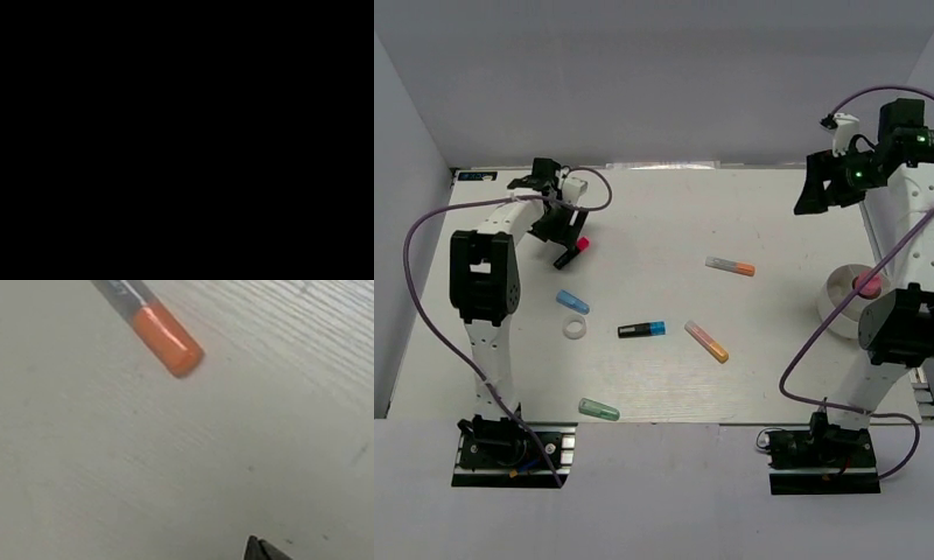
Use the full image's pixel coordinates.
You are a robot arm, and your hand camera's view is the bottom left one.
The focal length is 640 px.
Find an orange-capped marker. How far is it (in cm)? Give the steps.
Position in the image: (134, 298)
Edges: (114, 310), (144, 284)
Apparent size = sqrt((144 - 114)**2 + (310 - 284)**2) = 40 px
Actual size ~ 2.5 cm
Distance from the camera = focal length * actual size / apparent size = 640 * 2.5 / 40 = 40.0 cm
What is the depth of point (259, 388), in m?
0.39
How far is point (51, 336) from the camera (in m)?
0.42
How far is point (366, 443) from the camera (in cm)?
37.8
